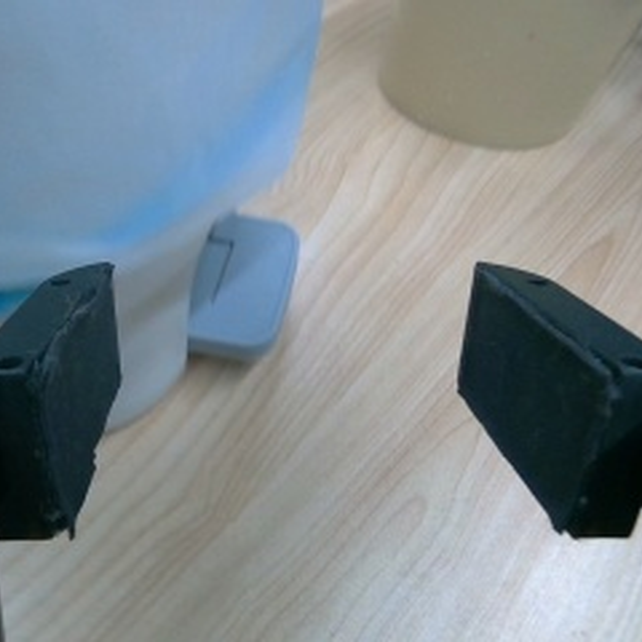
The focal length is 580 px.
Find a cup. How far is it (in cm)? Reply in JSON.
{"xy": [498, 65], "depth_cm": 31.0}
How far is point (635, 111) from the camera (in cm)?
39.1
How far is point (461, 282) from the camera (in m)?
0.288
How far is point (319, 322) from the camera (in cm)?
26.9
